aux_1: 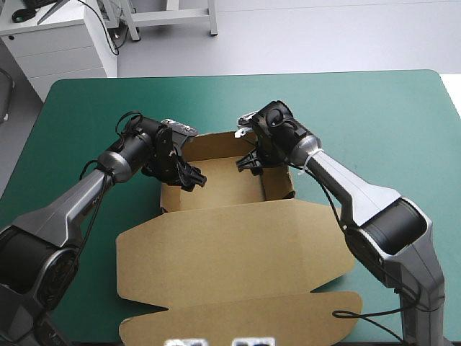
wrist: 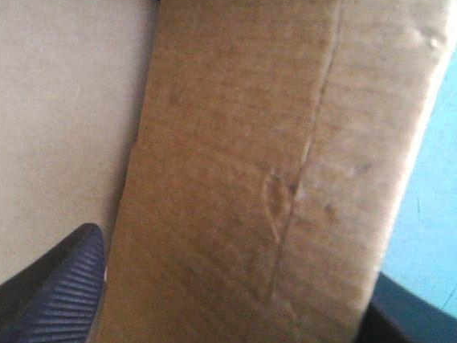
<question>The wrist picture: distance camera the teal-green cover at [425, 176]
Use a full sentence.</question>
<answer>The teal-green cover at [425, 176] lies at roughly 20.0 cm from the camera.</answer>
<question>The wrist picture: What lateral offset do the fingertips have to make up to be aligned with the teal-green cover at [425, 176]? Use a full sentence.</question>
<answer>For the fingers to line up with the teal-green cover at [425, 176], the hand should shift 11.1 cm to the right.</answer>
